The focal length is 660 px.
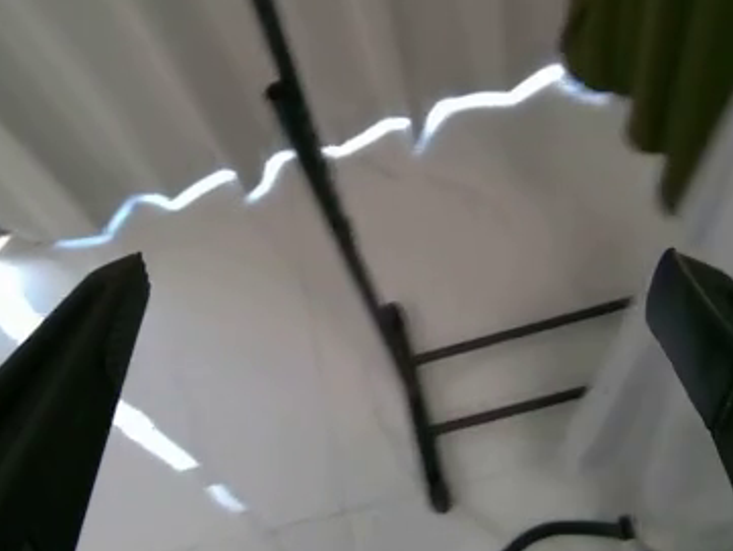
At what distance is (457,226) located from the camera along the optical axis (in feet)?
4.594

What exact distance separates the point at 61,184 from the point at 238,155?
1.311 feet

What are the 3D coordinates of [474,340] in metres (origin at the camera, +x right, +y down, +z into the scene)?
(0.202, 0.124, 1.250)

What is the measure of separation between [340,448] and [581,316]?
1.667 ft

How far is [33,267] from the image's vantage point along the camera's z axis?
157.5 cm

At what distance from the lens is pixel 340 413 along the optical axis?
122.0 cm

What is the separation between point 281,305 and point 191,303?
207mm

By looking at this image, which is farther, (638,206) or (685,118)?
(638,206)

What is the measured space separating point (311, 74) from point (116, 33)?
1.287ft

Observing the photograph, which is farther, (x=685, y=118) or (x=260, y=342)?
(x=260, y=342)

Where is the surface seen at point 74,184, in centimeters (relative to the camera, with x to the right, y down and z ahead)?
(-66.6, -20.7, 147.1)

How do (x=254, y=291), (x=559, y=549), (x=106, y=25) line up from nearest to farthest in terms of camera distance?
(x=559, y=549), (x=106, y=25), (x=254, y=291)

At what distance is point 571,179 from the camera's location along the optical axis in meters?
1.404

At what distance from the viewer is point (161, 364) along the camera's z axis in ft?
4.428

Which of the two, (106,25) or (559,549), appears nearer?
(559,549)

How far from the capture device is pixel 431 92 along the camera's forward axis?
1510 mm

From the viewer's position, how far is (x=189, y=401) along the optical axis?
1291 millimetres

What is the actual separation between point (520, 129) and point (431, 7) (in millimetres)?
342

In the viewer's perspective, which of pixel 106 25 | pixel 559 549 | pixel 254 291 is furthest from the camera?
pixel 254 291

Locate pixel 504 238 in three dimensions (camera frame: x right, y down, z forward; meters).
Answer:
(0.281, -0.074, 1.360)

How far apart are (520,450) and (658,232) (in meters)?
0.514

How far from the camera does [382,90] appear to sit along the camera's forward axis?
1470 millimetres

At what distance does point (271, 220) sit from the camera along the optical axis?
150.3 centimetres
